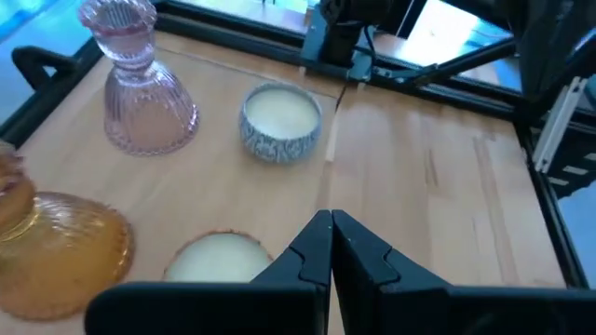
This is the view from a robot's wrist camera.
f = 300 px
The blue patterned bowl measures 5.9 centimeters across.
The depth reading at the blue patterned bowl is 21.1 centimeters.
